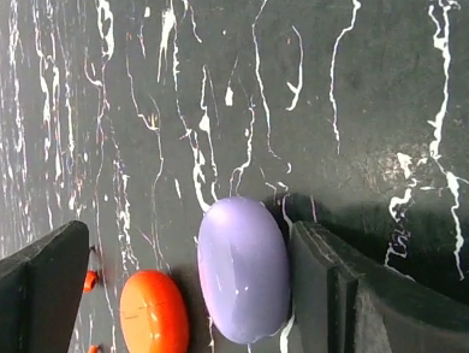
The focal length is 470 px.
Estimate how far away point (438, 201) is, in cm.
11.5
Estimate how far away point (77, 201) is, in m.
0.370
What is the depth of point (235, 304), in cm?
14.9
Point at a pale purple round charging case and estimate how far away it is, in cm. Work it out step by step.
Position in the image: (242, 249)
Endpoints: (232, 198), (255, 340)
Apparent span = sqrt((255 - 232)**2 + (340 - 198)**2) = 144 px
Real span ~ 4.6 cm
Distance from the camera = focal length * real span / apparent span = 470 * 4.6 / 144 = 15.0 cm
